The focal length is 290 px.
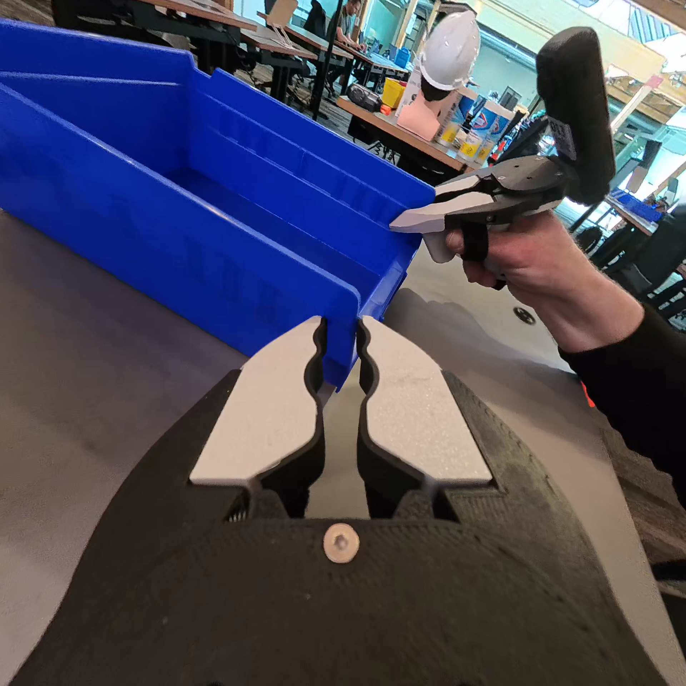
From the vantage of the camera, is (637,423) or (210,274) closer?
(210,274)

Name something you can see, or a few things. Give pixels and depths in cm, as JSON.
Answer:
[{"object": "empty blue box", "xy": [208, 237], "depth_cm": 14.2}, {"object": "white hard hat", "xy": [451, 48], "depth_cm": 104.6}]

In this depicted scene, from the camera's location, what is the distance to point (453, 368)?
10.84 inches

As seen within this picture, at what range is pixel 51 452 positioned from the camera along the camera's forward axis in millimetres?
134

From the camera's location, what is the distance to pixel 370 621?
4.1 centimetres

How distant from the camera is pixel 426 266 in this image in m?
0.395

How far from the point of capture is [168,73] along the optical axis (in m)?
0.267

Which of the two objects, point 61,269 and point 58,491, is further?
point 61,269

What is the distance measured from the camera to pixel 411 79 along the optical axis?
132.7cm

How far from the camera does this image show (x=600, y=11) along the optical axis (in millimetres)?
4623

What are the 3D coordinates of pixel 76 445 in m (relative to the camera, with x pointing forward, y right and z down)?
(0.139, -0.129, 0.049)

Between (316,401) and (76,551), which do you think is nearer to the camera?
(316,401)

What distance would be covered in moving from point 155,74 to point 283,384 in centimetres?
34.0

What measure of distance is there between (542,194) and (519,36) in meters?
7.318

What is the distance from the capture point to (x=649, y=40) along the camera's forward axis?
4.636 m

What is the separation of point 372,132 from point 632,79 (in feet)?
22.614

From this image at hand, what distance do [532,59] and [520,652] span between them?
7384 millimetres

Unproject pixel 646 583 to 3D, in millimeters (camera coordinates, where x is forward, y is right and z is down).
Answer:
(198, 208, 165)
